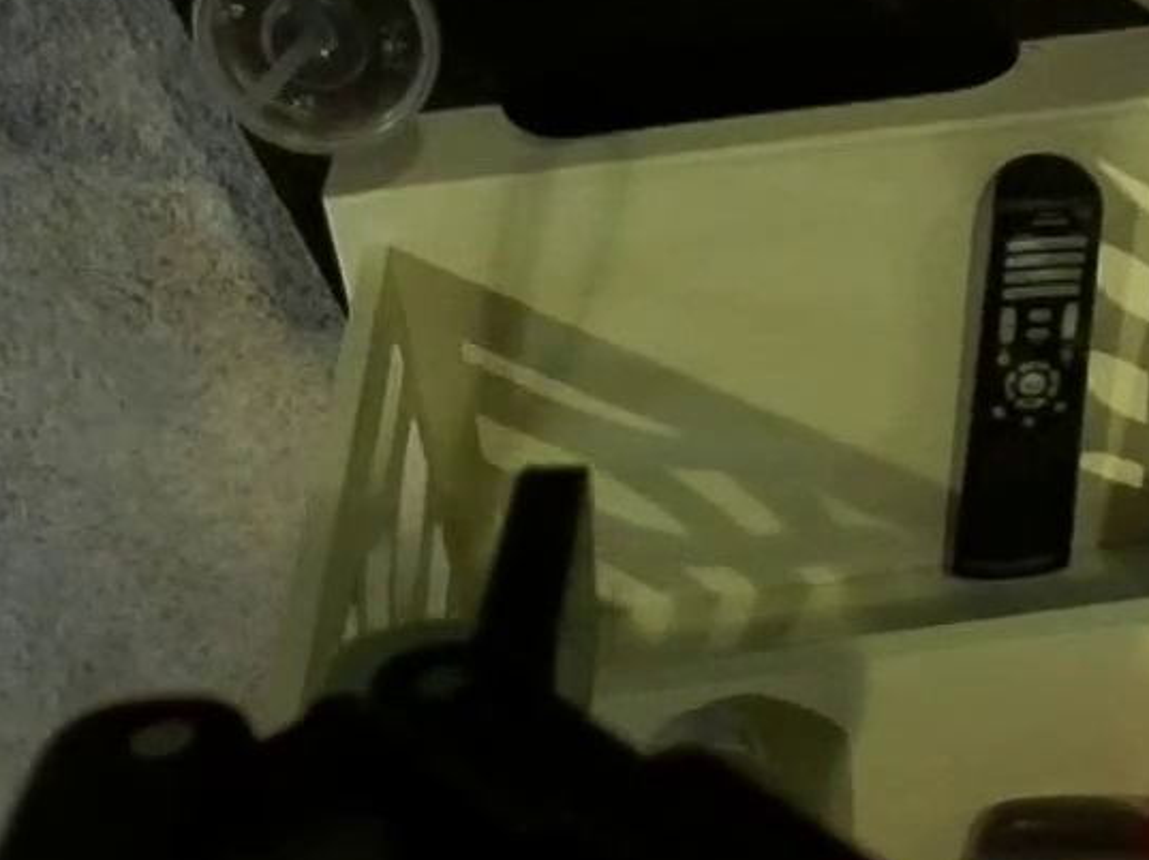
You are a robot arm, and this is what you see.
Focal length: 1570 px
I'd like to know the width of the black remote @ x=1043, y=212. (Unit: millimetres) 55 mm
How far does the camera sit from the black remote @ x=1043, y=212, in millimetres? 707 mm
